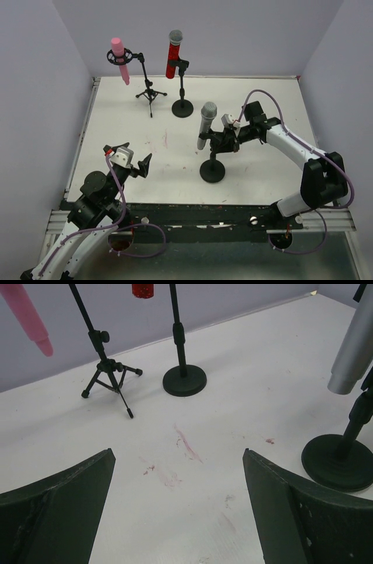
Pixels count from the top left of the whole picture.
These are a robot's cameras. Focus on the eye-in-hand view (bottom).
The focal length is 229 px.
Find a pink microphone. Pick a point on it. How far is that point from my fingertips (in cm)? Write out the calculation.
Where the fingertips would meet: at (178, 455), depth ≈ 14.9 cm
Pink microphone: at (26, 316), depth ≈ 35.7 cm
Forward = object depth - fingertip depth = 35.7 - 14.9 = 20.8 cm
Right of the fingertips ≈ -24.9 cm
Down from the fingertips ≈ -19.3 cm
Straight-line distance = sqrt(forward^2 + right^2 + down^2) = sqrt(20.8^2 + (-24.9)^2 + (-19.3)^2) = 37.8 cm
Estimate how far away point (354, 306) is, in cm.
75.3
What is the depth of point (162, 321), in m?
0.697
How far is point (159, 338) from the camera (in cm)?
73.0
